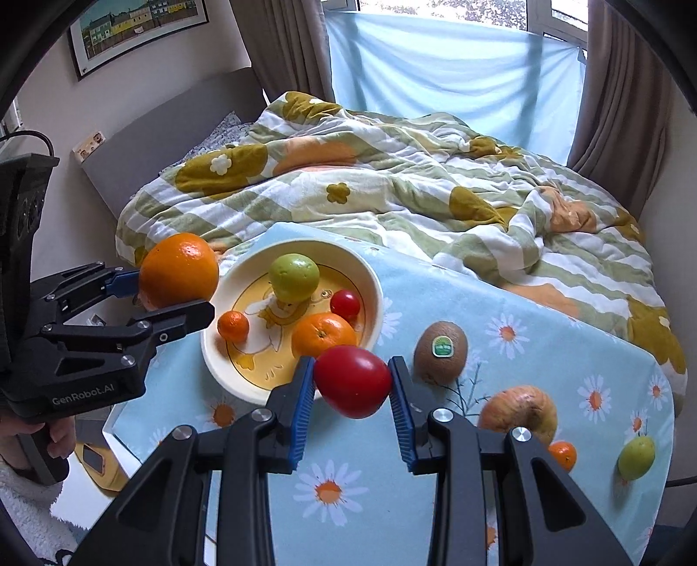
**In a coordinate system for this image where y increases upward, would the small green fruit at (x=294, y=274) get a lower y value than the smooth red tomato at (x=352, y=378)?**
no

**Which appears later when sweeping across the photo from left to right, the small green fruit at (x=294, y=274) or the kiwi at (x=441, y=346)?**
the kiwi

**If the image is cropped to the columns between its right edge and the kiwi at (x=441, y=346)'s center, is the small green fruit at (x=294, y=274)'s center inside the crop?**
no

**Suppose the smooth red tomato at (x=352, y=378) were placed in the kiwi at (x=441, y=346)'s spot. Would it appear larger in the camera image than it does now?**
no

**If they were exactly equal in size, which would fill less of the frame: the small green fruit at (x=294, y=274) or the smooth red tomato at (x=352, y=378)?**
the small green fruit

